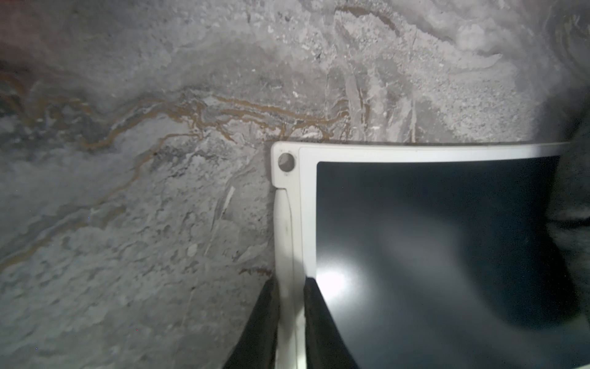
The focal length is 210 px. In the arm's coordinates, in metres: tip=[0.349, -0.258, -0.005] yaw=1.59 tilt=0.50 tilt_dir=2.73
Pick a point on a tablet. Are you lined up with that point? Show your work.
Tablet: at (412, 228)
Spot straight below the gripper: (292, 294)
Error right in the picture ≈ 0.062 m
Error up in the picture ≈ 0.025 m
Picture right, in the arm's axes = (cos(yaw), sin(yaw)) = (cos(1.59), sin(1.59)) = (-0.019, 1.000)
Picture up, in the arm's axes = (-sin(yaw), cos(yaw)) = (-1.000, -0.019)
Move = error right · picture right + error up · picture up = 0.062 · (-0.019, 1.000) + 0.025 · (-1.000, -0.019) = (-0.026, 0.062) m
New position = tip + move = (0.349, -0.258) + (-0.026, 0.062) = (0.323, -0.196) m
Distance to move = √((-0.026)² + 0.062²) = 0.067 m
Lined up (within 0.02 m)? 0.067 ≥ 0.02, so no
